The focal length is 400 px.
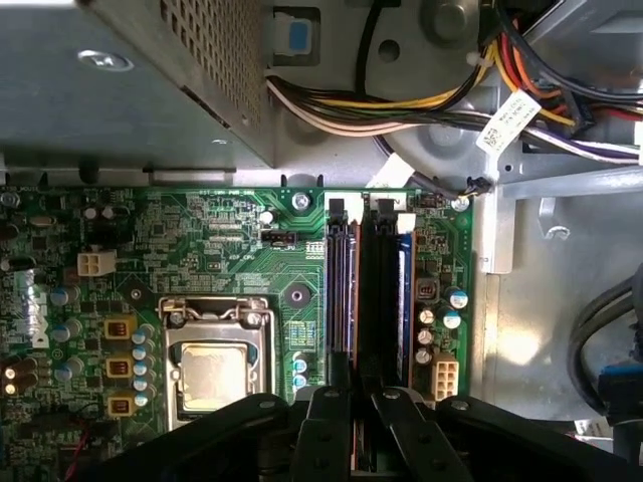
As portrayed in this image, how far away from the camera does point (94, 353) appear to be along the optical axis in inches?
7.32

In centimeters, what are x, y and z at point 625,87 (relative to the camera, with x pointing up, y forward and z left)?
(7.1, 17.8, -13.7)

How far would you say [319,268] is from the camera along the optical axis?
0.598ft

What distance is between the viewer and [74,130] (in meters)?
0.096

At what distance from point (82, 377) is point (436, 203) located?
0.185 metres

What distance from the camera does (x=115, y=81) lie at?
0.059m

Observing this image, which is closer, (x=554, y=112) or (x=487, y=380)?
(x=554, y=112)

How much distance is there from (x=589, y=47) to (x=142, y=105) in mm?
147

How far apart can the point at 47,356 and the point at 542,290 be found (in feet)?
0.803

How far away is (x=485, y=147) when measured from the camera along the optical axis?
15.6 centimetres

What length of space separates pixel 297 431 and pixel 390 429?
0.026 metres

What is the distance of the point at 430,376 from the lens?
179mm

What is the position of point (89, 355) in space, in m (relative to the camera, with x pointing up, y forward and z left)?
(-0.052, 0.186, 0.110)

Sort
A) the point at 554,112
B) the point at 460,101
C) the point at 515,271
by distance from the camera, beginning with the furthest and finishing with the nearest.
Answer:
the point at 515,271 → the point at 460,101 → the point at 554,112

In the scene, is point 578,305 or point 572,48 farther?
point 578,305

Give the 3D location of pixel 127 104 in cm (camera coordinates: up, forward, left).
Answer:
(2.6, 7.2, 3.5)

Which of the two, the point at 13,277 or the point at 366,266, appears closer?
the point at 366,266

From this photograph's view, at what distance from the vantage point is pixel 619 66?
153 millimetres

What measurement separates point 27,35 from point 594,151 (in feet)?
0.616

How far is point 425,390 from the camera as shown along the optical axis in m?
0.180

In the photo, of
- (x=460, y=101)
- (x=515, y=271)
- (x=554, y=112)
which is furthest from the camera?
(x=515, y=271)

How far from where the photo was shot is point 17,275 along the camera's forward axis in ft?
0.601

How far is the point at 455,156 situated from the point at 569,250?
0.253 ft
